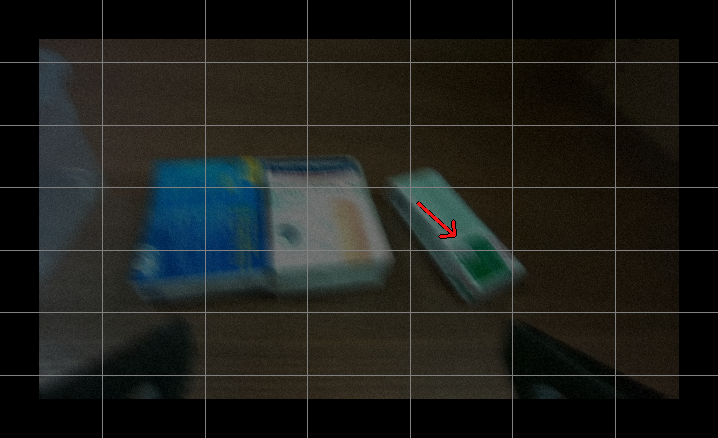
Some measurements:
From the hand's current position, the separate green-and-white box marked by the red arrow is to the right.
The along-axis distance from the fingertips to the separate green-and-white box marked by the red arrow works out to 158 mm.
